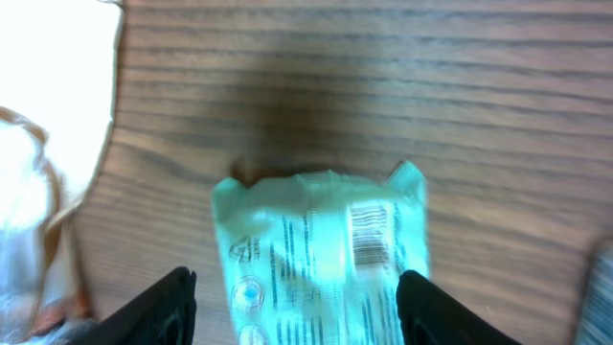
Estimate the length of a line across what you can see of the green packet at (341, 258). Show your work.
Actual size ≈ 8.3 cm
Opposite edges: (223, 269), (428, 251)
Size in the image = sqrt((428 - 223)^2 + (269 - 251)^2) = 206 px
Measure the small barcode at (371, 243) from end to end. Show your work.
Actual size ≈ 2.3 cm
Opposite edges: (368, 205), (373, 265)
Size in the image = sqrt((373 - 368)^2 + (265 - 205)^2) = 60 px
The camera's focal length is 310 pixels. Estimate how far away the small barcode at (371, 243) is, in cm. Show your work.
Depth = focal length * actual size / size in the image = 310 * 2.3 / 60 = 11.9 cm
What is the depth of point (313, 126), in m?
0.124
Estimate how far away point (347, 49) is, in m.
0.118
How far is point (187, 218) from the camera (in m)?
0.137
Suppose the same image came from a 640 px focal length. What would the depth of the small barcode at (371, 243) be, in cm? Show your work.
Depth = focal length * actual size / size in the image = 640 * 2.3 / 60 = 24.5 cm
